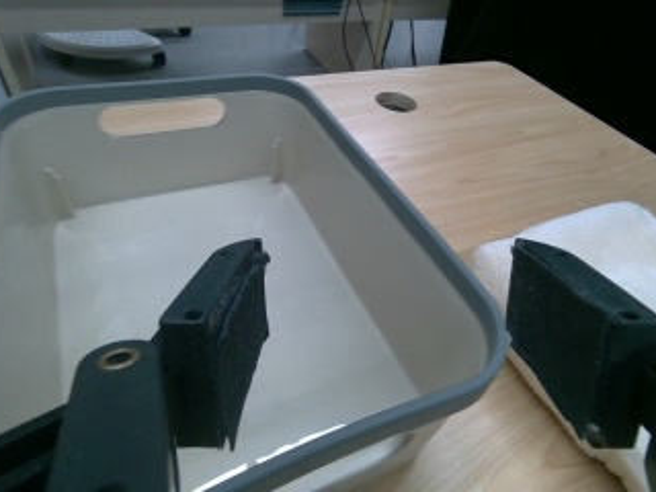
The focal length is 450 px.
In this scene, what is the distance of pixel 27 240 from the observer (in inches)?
9.65

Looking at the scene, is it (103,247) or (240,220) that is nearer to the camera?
(103,247)

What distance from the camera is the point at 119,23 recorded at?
125.3 centimetres

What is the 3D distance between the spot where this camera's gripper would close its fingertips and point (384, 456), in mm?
119

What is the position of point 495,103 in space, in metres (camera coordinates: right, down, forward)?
(0.209, -0.178, 0.549)

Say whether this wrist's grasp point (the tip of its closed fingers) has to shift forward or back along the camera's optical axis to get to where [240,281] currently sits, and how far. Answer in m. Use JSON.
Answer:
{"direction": "back", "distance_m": 0.026}

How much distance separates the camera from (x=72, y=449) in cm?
5.1

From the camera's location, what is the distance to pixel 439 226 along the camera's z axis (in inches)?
14.32

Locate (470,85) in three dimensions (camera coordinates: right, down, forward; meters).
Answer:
(0.189, -0.213, 0.582)

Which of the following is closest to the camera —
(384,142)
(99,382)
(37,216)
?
(99,382)

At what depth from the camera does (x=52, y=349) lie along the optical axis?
235mm

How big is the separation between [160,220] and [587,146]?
1.512 ft

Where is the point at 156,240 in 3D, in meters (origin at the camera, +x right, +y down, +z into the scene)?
(-0.119, -0.004, 0.313)

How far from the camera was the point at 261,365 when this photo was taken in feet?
0.83

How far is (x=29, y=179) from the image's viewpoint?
27.8 cm

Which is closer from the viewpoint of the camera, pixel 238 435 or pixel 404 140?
pixel 238 435

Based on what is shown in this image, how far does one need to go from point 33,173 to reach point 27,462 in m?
0.27

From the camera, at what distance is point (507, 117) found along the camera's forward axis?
52.5 cm

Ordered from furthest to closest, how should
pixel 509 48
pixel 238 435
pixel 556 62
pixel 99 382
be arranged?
pixel 509 48
pixel 556 62
pixel 238 435
pixel 99 382

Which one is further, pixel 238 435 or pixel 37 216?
pixel 37 216

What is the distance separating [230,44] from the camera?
2.01m

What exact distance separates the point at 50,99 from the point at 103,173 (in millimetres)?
58

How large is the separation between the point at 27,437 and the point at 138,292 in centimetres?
23.2

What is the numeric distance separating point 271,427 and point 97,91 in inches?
9.19

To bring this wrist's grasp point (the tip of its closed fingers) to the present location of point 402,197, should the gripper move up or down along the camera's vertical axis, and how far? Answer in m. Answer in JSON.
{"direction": "up", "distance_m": 0.033}

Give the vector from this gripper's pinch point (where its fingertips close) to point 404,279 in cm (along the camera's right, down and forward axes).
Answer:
(2.9, 1.1, 13.0)

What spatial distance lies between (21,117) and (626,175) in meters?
0.53
